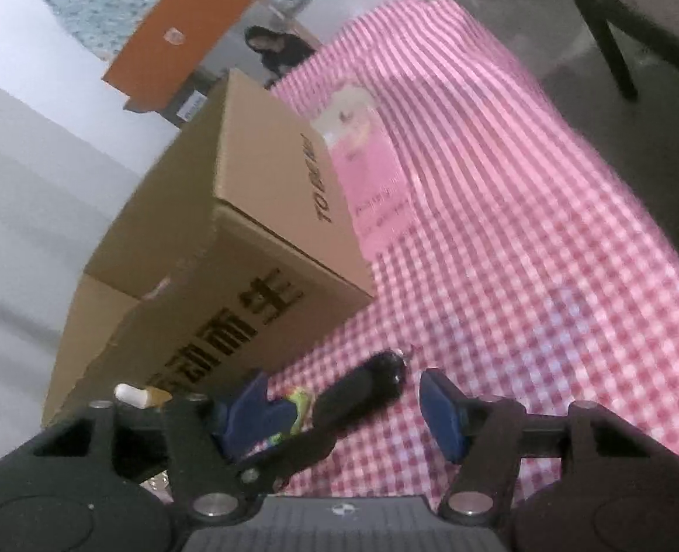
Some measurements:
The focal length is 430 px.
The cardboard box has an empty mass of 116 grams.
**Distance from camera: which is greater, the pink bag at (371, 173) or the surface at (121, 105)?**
Of the pink bag at (371, 173) and the surface at (121, 105), the one sitting further away is the surface at (121, 105).

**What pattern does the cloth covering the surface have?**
Pink and white checks

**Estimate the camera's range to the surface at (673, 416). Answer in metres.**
From where the picture was taken, the surface at (673, 416) is about 0.119 metres away.

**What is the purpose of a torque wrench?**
A torque wrench is used to tighten a fastener to a specified torque.

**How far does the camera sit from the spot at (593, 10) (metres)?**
The spot at (593, 10) appears at a camera distance of 0.530 metres.

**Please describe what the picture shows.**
A black gripper is positioned over a surface with a pink and white checked cloth, on which an open cardboard box, a pink packet and a dark elongated object are resting.

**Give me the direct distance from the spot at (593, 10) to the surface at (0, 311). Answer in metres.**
Between the spot at (593, 10) and the surface at (0, 311), the distance is 1.639 metres.

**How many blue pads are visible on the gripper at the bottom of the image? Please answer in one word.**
Two

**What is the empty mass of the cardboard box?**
116 grams

